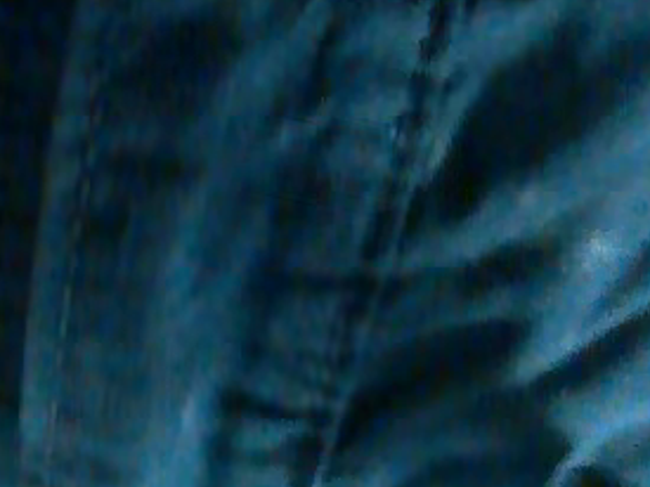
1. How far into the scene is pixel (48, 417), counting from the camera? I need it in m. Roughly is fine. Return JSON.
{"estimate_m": 0.08}
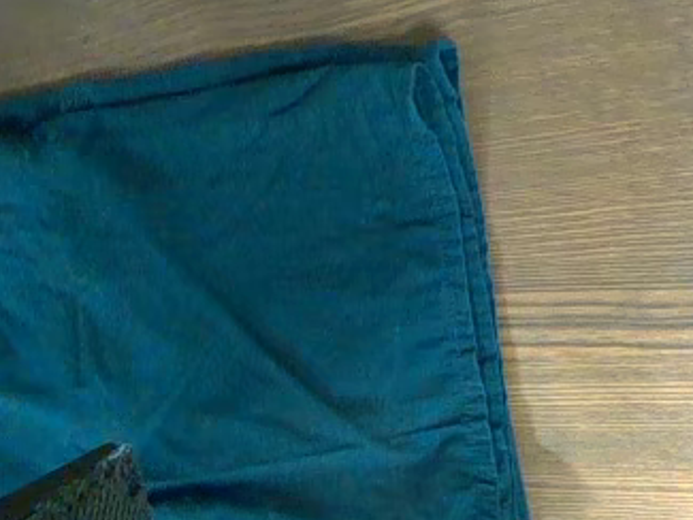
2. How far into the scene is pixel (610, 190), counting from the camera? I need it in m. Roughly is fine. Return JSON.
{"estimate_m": 0.31}
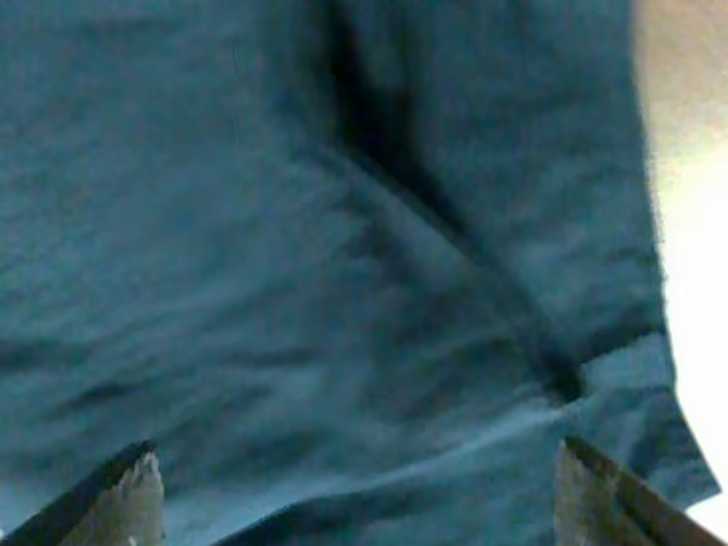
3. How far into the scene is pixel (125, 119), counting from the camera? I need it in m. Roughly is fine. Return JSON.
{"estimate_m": 0.19}
